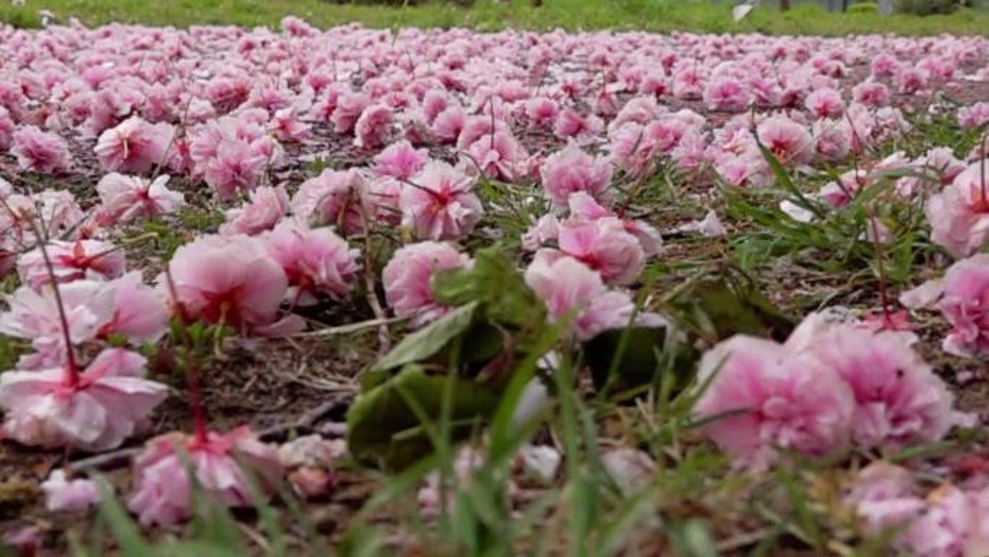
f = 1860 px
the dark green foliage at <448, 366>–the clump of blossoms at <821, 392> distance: 124 millimetres
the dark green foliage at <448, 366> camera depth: 600 millimetres
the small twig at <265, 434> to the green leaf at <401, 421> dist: 68 millimetres
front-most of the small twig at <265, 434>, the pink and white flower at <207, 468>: The pink and white flower
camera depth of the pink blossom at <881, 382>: 558 millimetres
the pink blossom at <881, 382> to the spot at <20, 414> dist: 274 millimetres
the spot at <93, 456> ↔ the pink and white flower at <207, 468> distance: 85 millimetres
